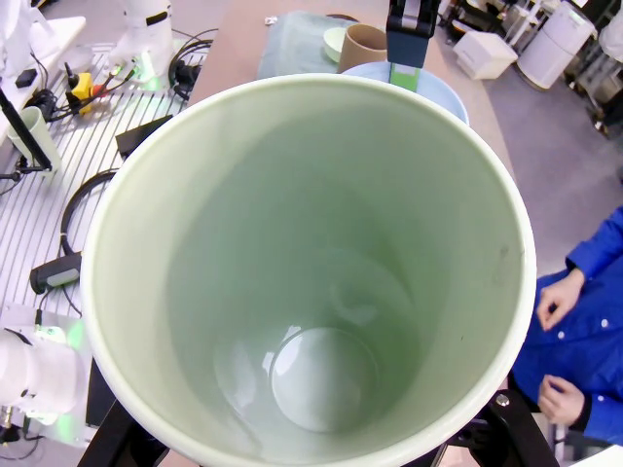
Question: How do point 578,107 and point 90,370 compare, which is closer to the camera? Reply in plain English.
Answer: The nearer one is point 90,370.

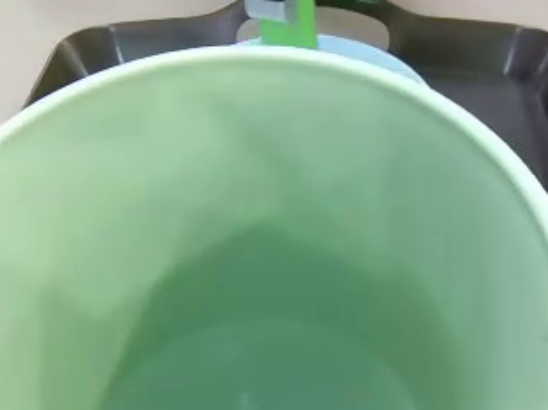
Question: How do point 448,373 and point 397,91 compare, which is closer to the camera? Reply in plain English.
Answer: The nearer one is point 397,91.

